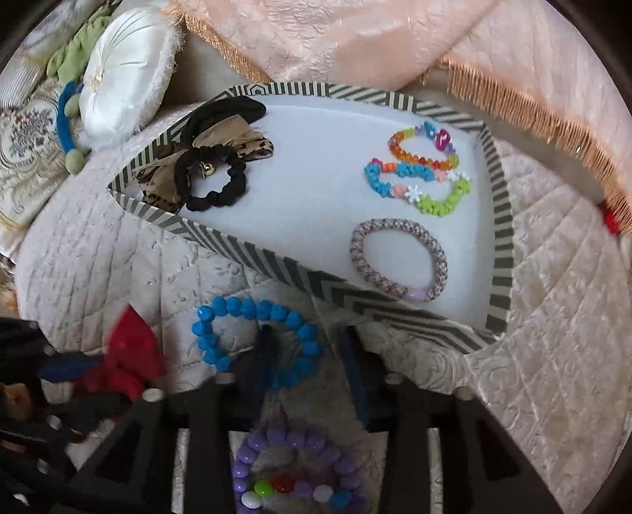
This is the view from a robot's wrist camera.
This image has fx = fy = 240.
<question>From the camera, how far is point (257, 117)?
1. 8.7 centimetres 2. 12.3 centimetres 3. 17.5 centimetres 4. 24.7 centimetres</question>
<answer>4. 24.7 centimetres</answer>
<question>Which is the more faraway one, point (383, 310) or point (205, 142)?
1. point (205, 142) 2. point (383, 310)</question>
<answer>1. point (205, 142)</answer>
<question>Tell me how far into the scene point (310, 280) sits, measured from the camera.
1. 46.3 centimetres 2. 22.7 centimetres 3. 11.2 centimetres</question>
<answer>3. 11.2 centimetres</answer>
